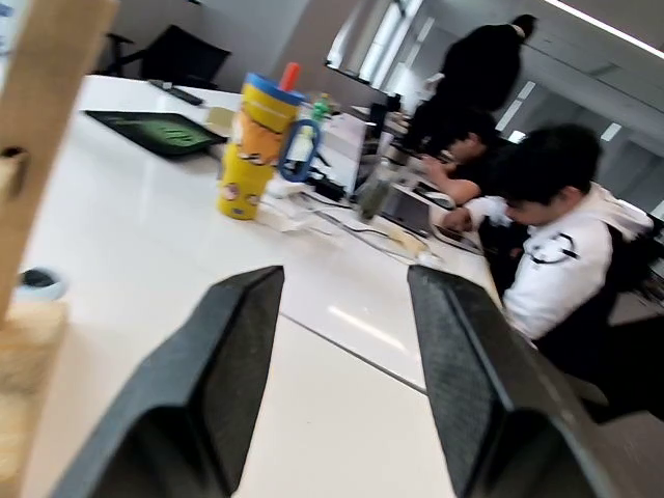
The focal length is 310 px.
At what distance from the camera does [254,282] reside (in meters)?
0.077

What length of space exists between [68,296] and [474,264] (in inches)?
32.09

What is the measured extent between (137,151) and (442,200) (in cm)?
98.4

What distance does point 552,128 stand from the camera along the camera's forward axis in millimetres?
707

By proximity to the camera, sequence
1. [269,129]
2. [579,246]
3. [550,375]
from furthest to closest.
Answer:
[579,246] > [269,129] > [550,375]

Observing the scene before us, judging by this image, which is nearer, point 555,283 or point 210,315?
point 210,315

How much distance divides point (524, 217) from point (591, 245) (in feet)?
0.490

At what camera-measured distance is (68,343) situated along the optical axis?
25.0 centimetres

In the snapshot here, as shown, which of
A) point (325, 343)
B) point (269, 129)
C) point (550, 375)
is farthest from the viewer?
point (269, 129)

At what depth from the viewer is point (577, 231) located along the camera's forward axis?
0.709 meters

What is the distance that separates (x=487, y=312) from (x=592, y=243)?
32.06 inches

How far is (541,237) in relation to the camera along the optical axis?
0.761 m

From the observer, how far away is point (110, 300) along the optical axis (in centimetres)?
29.9

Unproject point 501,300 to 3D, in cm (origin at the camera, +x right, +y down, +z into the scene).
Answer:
(40.3, 8.9, 78.2)

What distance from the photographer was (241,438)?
0.069m

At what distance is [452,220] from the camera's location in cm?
94.2

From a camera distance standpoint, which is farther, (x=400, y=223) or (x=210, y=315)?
(x=400, y=223)

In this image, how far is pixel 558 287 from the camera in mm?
687

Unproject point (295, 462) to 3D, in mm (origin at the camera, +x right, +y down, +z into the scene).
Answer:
(-34, 155, 247)

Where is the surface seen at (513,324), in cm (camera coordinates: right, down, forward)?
(40.0, 13.8, 72.6)

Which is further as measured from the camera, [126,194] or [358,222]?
[358,222]

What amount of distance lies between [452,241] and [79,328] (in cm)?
84.6

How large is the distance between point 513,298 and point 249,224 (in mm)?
617
